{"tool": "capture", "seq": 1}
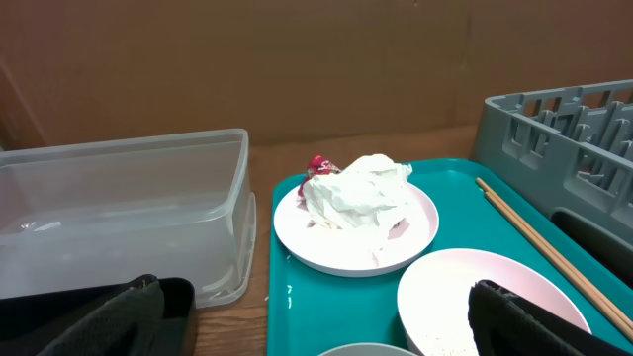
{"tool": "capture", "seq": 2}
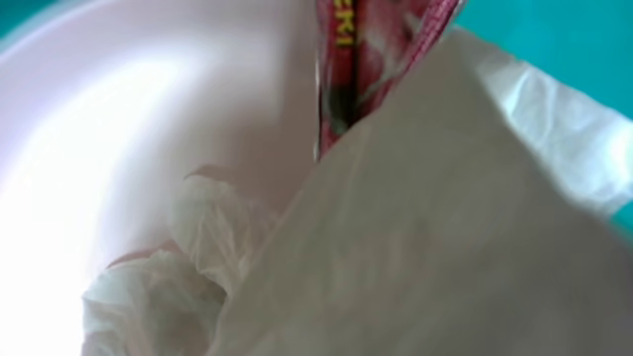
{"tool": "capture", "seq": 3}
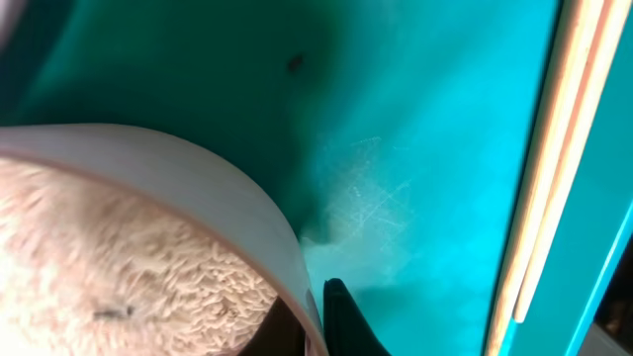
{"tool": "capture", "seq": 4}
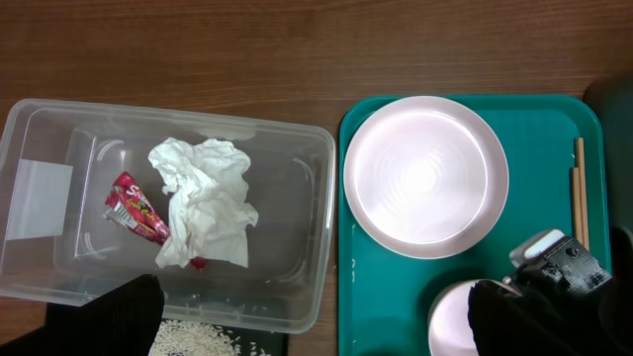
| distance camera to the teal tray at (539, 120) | 0.387m. |
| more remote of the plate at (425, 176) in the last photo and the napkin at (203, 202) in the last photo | The plate. |
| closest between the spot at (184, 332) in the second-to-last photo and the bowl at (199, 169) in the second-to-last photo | The bowl at (199, 169) in the second-to-last photo. |
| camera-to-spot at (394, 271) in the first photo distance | 0.313m. |
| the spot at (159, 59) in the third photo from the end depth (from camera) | 0.080m. |
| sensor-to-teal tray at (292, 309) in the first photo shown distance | 0.283m. |
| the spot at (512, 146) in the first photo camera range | 0.403m. |
